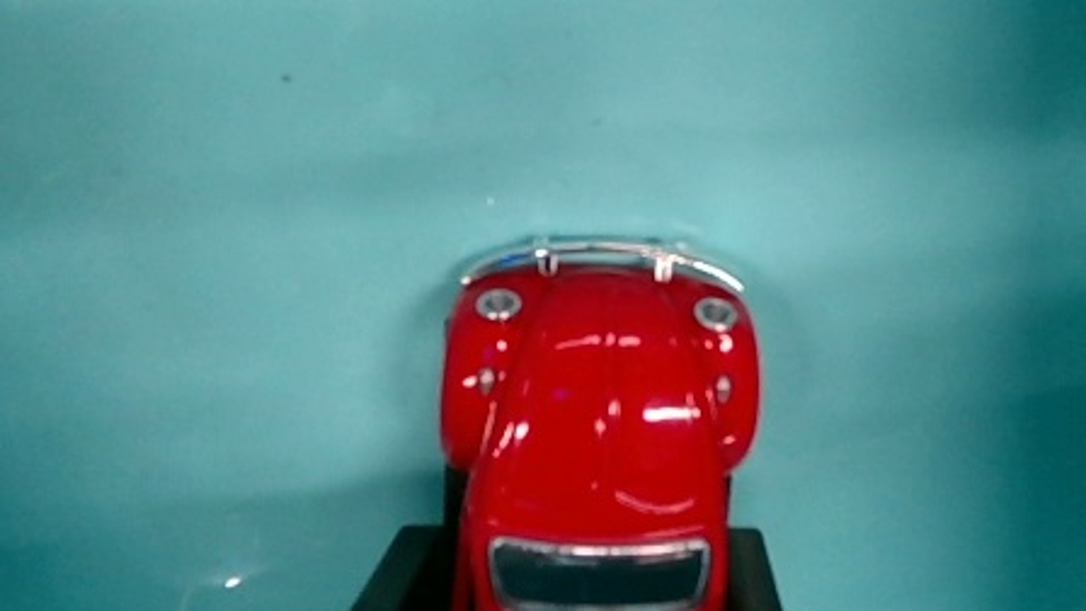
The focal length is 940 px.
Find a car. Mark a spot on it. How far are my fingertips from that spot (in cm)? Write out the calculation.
Where the fingertips would meet: pixel (583, 580), depth ≈ 16.4 cm
Car: pixel (599, 379), depth ≈ 12.3 cm
Ahead = object depth - fingertip depth = 12.3 - 16.4 = -4.1 cm
Right of the fingertips ≈ 0.5 cm
Down from the fingertips ≈ -4.1 cm
Distance = √(ahead² + right² + down²) = √((-4.1)² + 0.5² + (-4.1)²) = 5.8 cm
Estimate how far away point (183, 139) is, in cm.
13.1
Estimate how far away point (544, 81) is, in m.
0.136
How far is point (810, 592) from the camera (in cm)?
18.8
